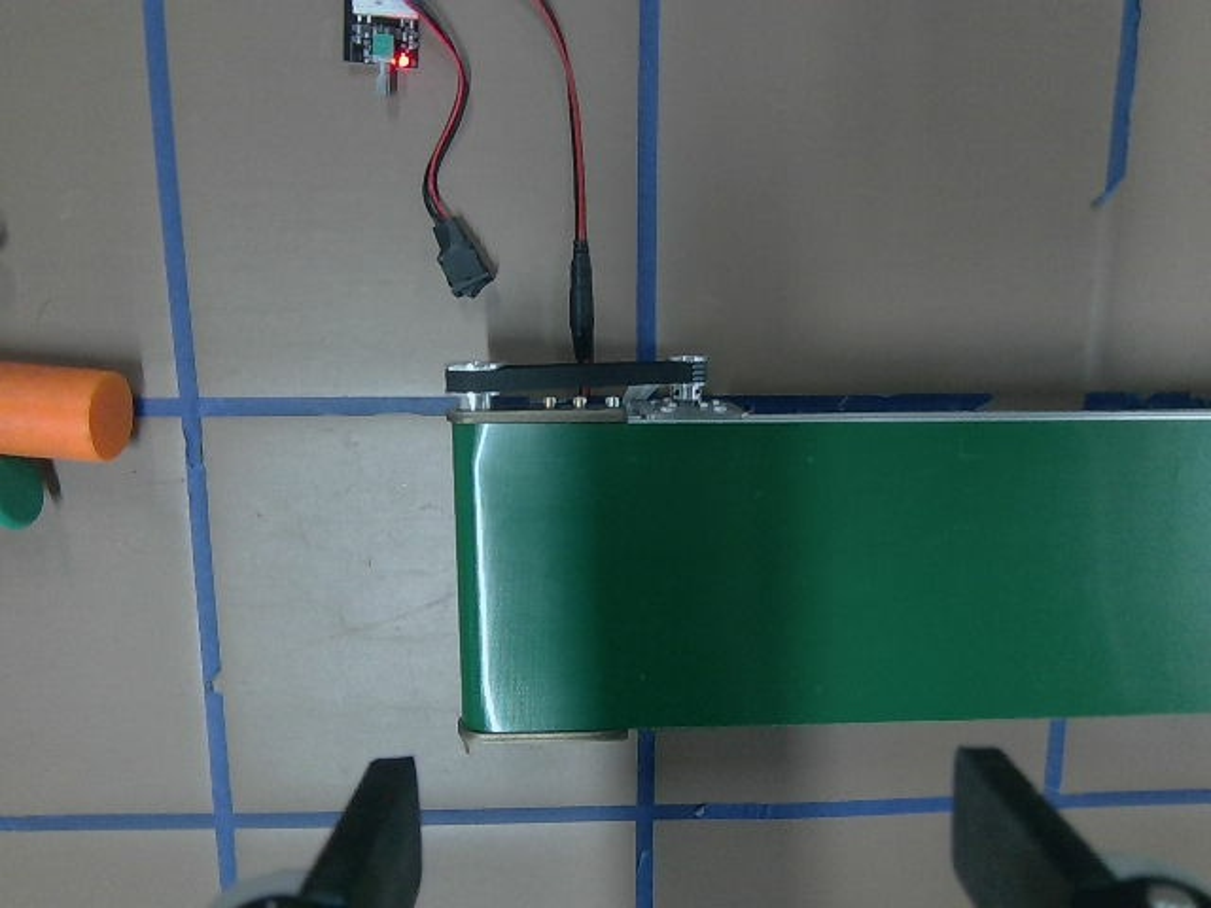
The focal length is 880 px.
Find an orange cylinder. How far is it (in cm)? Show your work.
Position in the image: (61, 415)
Endpoints: (61, 459), (68, 367)
Span in the image = sqrt((68 - 61)**2 + (459 - 367)**2) = 92 px
Real span ~ 4.5 cm
Distance = focal length * real span / span in the image = 880 * 4.5 / 92 = 43.0 cm
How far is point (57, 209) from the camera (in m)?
0.440
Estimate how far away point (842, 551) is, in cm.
41.3
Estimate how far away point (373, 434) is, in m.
0.466
